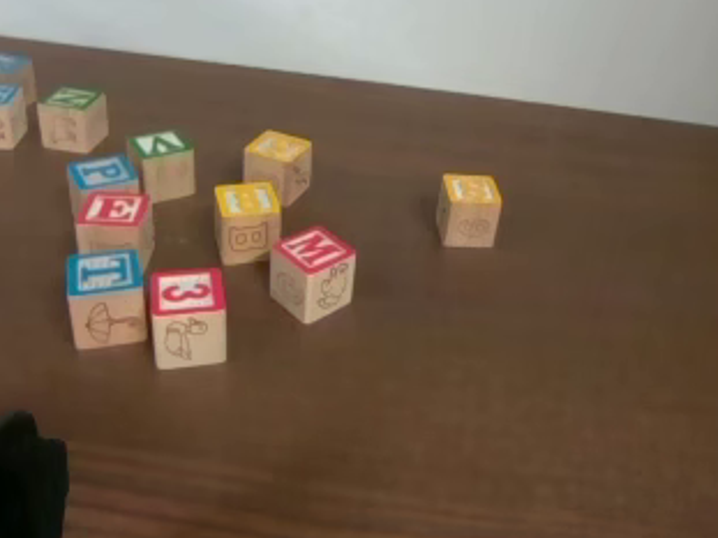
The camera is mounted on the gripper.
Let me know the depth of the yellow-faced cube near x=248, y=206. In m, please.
The yellow-faced cube near x=248, y=206 sits about 0.389 meters away.
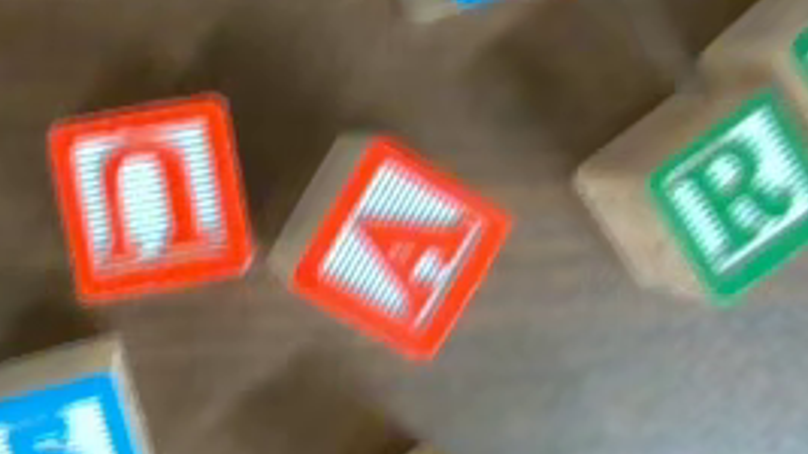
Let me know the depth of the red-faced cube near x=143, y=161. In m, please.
The red-faced cube near x=143, y=161 sits about 0.164 meters away.
